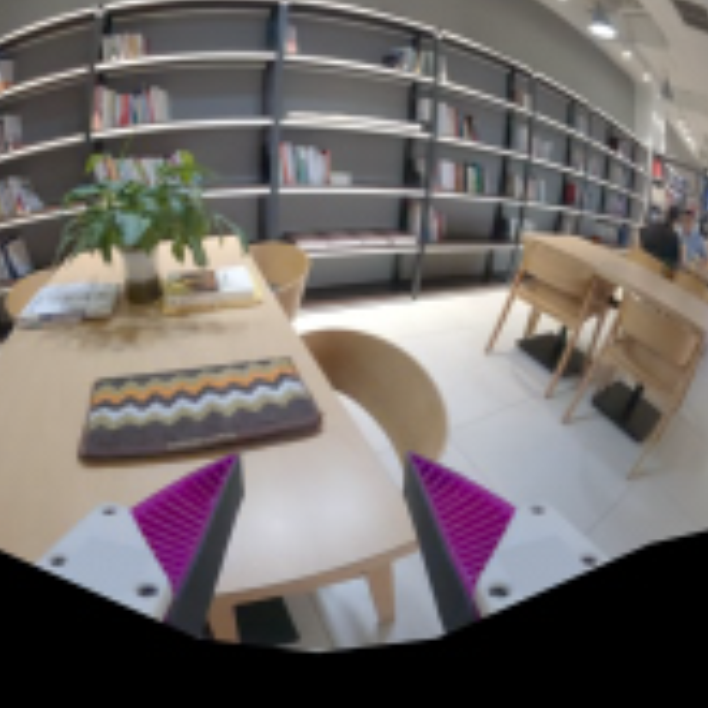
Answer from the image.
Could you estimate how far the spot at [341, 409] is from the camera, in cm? 57 centimeters
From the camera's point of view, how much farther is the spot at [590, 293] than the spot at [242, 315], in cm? 81 centimeters
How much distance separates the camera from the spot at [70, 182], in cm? 164 centimeters
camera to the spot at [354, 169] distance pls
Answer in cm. 239 centimeters
